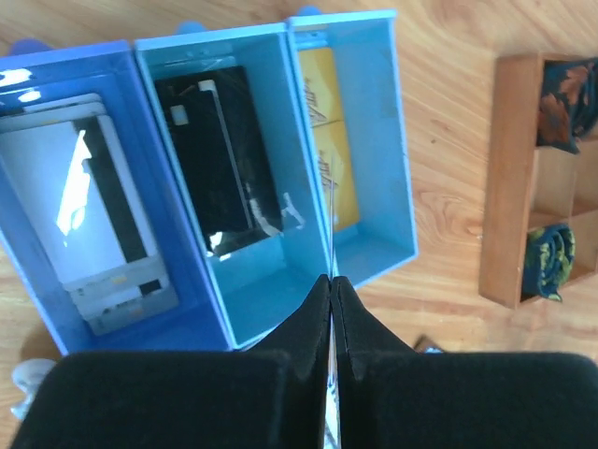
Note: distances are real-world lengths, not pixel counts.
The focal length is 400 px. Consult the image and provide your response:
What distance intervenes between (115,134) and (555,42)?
1.510 feet

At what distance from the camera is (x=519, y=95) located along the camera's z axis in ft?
1.22

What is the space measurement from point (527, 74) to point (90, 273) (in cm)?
39.6

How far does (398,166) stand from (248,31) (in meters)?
0.13

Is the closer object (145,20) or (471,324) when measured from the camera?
(145,20)

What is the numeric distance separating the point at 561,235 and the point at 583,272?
0.10m

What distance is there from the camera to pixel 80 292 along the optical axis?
9.90 inches

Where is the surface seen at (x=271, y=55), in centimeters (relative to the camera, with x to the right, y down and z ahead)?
(-1.5, -9.3, 22.6)

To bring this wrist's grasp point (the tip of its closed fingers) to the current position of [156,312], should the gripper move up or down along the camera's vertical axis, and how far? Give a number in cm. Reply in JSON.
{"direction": "down", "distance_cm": 3.9}

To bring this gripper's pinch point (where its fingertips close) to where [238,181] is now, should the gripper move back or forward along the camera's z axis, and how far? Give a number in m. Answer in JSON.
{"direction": "forward", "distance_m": 0.103}

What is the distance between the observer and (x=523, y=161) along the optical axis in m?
0.38

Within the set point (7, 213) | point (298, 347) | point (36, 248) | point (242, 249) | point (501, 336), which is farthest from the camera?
point (501, 336)

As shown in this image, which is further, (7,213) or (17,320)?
(17,320)

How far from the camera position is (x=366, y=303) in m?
0.38

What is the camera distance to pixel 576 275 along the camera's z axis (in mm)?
471

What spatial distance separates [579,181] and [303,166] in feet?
1.36

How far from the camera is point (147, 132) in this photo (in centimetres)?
19.5

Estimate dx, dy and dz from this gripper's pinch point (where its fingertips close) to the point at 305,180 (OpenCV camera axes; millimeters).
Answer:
(-9, -47, 96)

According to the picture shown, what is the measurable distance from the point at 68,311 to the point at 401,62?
0.30 metres

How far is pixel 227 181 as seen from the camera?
0.25m

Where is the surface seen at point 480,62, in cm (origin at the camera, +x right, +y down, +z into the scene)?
(17.8, -15.9, 38.0)

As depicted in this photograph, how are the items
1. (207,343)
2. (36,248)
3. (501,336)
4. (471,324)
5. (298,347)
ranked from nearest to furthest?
1. (298,347)
2. (36,248)
3. (207,343)
4. (471,324)
5. (501,336)

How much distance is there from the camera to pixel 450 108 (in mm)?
375

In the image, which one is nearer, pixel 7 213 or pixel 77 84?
pixel 7 213

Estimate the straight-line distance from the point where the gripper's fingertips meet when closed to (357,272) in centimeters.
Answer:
13.8

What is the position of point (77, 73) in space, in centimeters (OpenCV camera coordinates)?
(-11.2, -7.6, 21.4)

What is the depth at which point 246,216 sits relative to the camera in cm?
25.4
